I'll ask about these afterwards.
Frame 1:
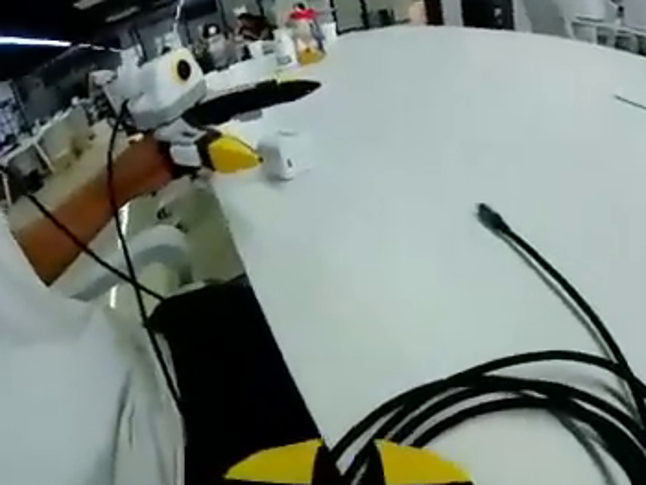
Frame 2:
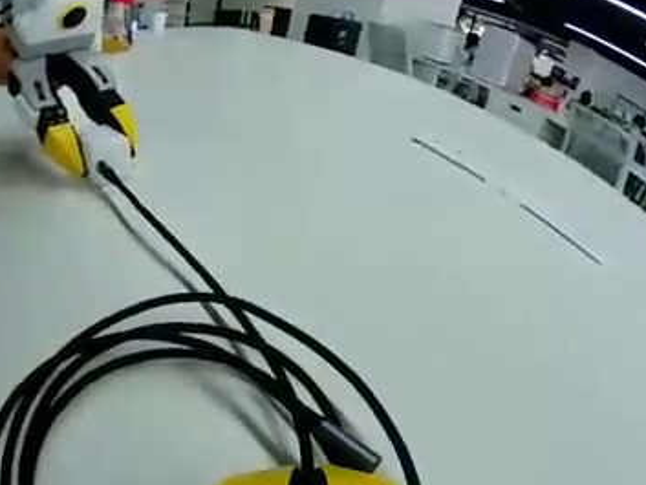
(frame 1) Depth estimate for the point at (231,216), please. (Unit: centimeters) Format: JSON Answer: {"estimate_cm": 35.2}
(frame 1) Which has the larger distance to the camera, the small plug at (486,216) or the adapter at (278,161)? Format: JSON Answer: {"estimate": "adapter"}
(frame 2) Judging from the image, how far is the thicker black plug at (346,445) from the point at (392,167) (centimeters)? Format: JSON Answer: {"estimate_cm": 32.7}
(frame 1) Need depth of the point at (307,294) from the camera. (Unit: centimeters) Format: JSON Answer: {"estimate_cm": 23.9}
